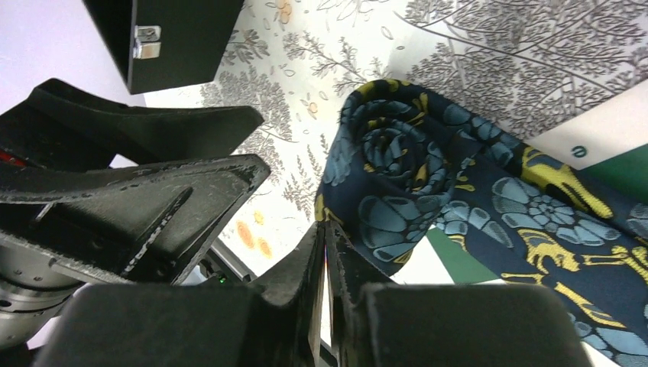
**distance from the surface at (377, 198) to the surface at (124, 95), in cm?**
58.5 centimetres.

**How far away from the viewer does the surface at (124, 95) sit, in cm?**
55.6 centimetres.

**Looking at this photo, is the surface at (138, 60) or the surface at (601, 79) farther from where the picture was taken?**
The surface at (138, 60).

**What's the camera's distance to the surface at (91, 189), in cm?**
12.7 centimetres.

